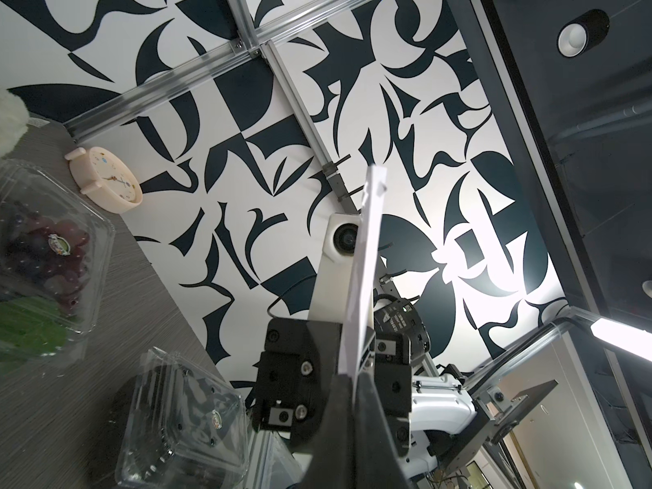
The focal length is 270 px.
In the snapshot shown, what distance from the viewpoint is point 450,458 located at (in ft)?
1.249

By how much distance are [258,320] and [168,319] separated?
20.6cm

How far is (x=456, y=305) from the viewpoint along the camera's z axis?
2.493 ft

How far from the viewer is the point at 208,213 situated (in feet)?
2.280

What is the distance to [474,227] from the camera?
74.2 cm

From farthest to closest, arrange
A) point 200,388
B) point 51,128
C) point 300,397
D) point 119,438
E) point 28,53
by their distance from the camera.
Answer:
1. point 51,128
2. point 28,53
3. point 200,388
4. point 119,438
5. point 300,397

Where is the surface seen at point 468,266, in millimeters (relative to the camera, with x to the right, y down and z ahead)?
(410, 58, 751)

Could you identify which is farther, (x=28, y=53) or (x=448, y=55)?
(x=448, y=55)

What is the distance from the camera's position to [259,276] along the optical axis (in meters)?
0.717

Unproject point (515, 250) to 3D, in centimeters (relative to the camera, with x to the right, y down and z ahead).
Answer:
(55.6, 1.4, 75.8)

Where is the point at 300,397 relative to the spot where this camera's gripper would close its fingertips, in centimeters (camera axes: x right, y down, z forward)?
(-2.2, 3.4, 6.5)

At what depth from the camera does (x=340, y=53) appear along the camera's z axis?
68.2 centimetres

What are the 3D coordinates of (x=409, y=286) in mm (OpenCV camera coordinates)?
(234, 107, 744)

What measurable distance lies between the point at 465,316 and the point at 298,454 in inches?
32.47

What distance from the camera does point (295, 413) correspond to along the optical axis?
16.2 centimetres

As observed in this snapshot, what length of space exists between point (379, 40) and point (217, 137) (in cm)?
47.5

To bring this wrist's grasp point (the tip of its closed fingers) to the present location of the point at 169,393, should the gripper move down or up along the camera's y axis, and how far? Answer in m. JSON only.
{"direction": "down", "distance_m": 0.130}

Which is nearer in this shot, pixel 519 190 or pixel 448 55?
pixel 448 55

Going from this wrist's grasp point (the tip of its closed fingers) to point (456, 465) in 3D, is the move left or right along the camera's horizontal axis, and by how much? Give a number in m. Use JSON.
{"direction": "right", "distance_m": 0.182}

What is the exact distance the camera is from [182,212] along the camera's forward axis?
0.691 meters

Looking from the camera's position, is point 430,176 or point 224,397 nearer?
point 224,397

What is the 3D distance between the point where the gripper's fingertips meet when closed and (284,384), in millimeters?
90

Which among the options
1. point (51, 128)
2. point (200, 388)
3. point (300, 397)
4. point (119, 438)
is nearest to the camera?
point (300, 397)

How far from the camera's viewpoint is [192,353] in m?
0.609

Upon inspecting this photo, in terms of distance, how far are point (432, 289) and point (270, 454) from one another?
564 millimetres

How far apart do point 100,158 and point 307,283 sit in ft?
1.647

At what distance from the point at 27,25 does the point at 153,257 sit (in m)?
0.423
